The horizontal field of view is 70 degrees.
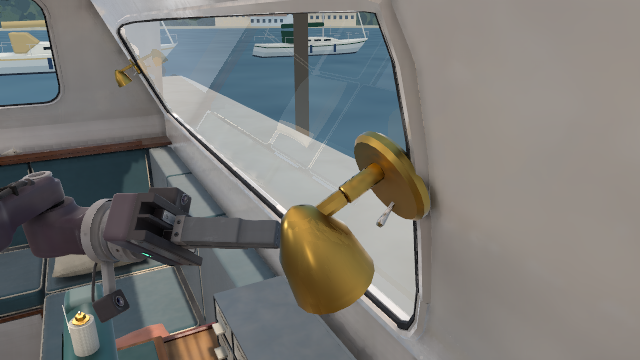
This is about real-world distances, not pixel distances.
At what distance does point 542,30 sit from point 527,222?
12.3 centimetres

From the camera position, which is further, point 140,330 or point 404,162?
point 140,330

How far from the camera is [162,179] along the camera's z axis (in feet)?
7.525

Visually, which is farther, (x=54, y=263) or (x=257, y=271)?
(x=54, y=263)

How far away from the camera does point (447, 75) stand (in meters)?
0.242

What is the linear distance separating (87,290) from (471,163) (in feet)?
2.529

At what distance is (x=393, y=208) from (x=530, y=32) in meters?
0.223

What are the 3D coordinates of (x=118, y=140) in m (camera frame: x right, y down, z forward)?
(-1.171, -0.230, 2.637)

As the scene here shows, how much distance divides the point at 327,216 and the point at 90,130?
258.0cm

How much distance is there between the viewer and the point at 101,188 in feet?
8.361

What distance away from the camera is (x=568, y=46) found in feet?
0.561

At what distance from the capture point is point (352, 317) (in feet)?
3.107

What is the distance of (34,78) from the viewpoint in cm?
2488.1

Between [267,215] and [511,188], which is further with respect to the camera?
[267,215]

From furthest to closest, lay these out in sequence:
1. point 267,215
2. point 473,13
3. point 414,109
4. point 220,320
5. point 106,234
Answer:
point 267,215 > point 220,320 > point 106,234 > point 414,109 > point 473,13

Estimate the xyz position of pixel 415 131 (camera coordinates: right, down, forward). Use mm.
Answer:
(63, -32, 298)

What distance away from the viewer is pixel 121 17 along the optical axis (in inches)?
57.12

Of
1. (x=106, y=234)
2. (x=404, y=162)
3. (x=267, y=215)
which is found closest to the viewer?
(x=404, y=162)

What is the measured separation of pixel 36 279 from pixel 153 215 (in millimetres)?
2111

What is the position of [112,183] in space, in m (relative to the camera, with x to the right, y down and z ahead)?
(-1.175, 0.020, 2.569)

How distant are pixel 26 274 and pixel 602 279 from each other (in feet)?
8.301

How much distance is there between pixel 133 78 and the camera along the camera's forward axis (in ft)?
8.178

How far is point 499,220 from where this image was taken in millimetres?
285
